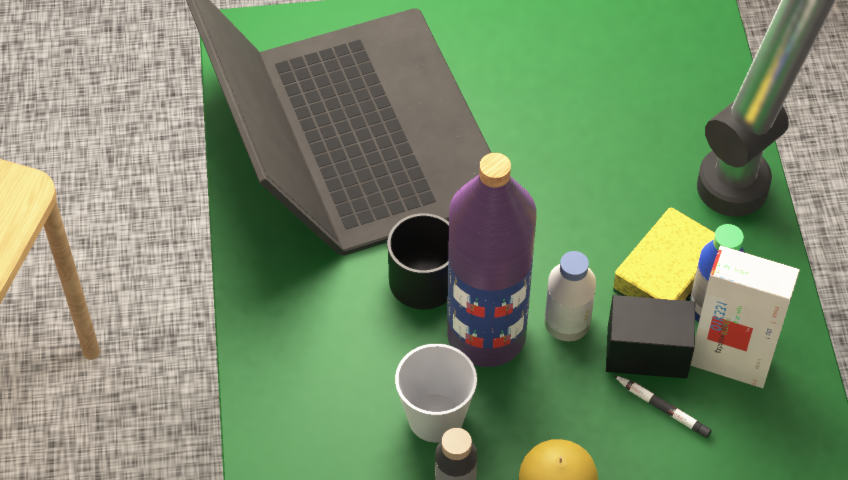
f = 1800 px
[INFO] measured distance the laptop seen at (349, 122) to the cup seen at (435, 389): 0.38 m.
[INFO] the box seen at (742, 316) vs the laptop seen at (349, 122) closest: The box.
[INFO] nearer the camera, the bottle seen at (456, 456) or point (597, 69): The bottle seen at (456, 456).
